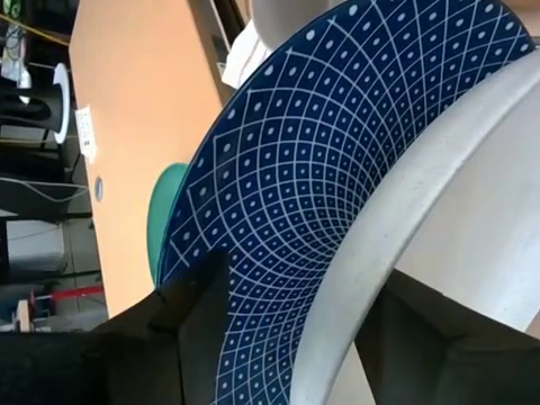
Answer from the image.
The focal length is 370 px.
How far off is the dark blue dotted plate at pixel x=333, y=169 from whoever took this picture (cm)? 13.3 centimetres
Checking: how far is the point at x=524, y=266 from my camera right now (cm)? 22.0 centimetres
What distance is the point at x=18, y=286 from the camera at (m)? 2.630 metres
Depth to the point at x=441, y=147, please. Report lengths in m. 0.096 metres
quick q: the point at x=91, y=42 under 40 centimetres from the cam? no
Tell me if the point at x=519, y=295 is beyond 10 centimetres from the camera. yes
